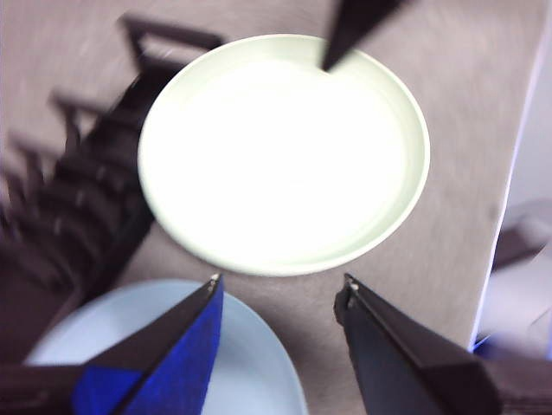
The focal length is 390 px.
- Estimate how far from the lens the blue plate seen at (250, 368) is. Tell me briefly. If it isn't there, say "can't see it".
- 27 cm, roughly.
